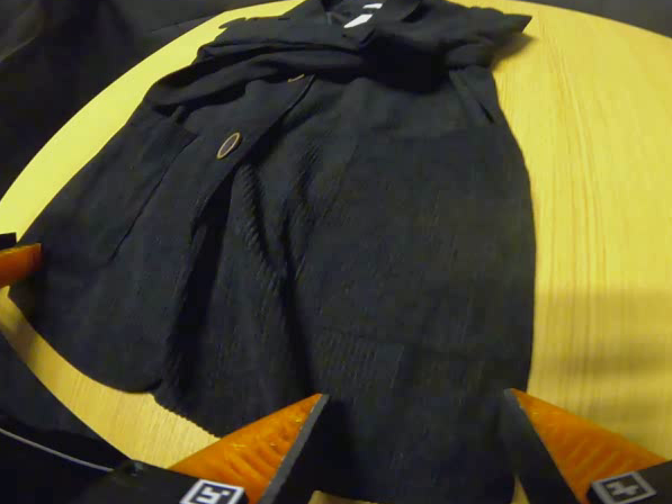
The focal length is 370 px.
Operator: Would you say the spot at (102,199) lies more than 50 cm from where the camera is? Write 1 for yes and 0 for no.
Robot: 0
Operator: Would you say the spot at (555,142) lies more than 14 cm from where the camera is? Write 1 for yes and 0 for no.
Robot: 1
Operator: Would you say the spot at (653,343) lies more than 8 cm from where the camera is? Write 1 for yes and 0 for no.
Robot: 1
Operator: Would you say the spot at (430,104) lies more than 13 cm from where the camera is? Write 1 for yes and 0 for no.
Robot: 1
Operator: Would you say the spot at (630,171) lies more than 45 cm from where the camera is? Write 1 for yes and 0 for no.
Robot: 0
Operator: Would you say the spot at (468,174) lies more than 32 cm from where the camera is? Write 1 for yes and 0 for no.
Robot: 0
